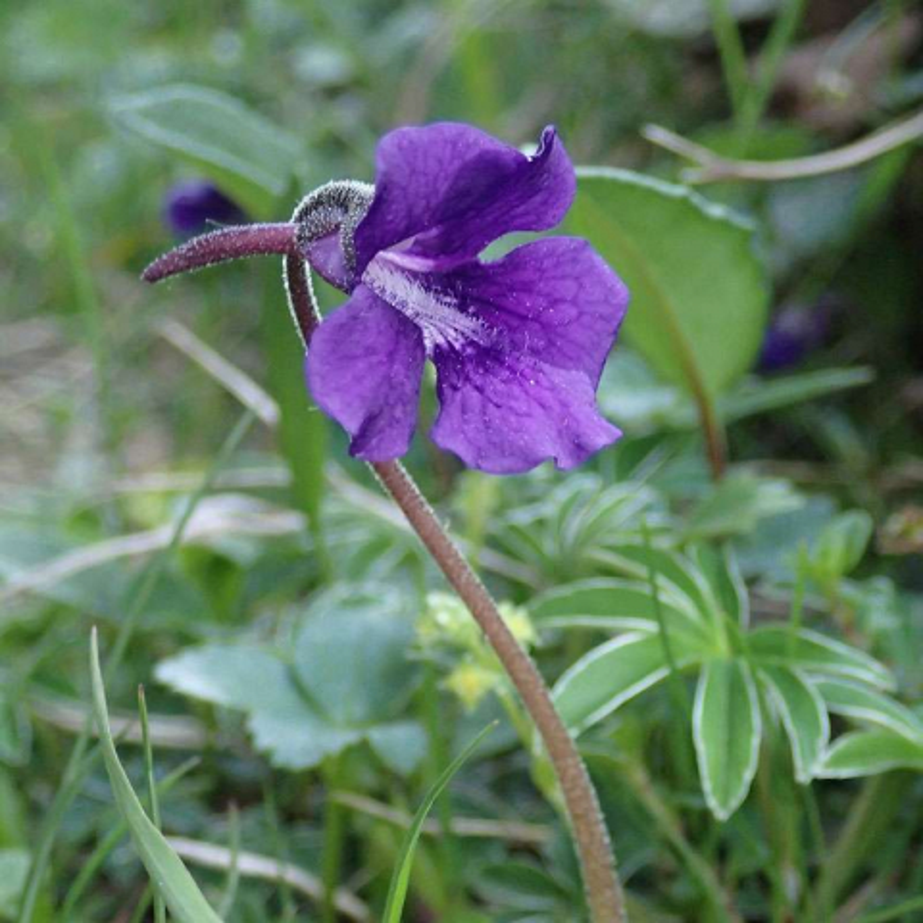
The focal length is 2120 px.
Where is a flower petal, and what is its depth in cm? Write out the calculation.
Pixel: (460, 191)
Edge pixels: (372, 206), (572, 174)
Size in the image = √((572 - 372)² + (206 - 174)²) = 203 px
Actual size ≈ 1.7 cm
Distance from the camera = focal length × actual size / size in the image = 2120 × 1.7 / 203 = 17.8 cm
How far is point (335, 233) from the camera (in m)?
0.180
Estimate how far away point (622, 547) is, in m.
0.232
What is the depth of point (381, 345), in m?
0.177
